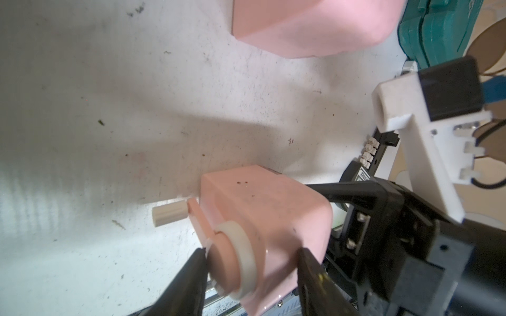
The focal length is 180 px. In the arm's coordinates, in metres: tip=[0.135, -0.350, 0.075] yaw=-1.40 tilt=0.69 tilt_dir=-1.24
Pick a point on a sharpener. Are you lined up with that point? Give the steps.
Sharpener: at (262, 216)
Spot straight below the gripper: (252, 257)
Error right in the picture: about 0.005 m
Error up in the picture: about 0.024 m
Picture right, in the arm's axes = (cos(yaw), sin(yaw)) = (cos(-1.40), sin(-1.40)) = (0.170, -0.985)
Picture up, in the arm's axes = (-sin(yaw), cos(yaw)) = (0.985, 0.170)
Move = error right * picture right + error up * picture up = 0.005 * (0.170, -0.985) + 0.024 * (0.985, 0.170) = (0.024, -0.001) m
New position = tip + move = (0.135, -0.350) + (0.024, -0.001) = (0.159, -0.351) m
Length of the move = sqrt(0.024^2 + (-0.001)^2) = 0.024 m
Lined up (within 0.02 m)? 0.024 >= 0.02, so no
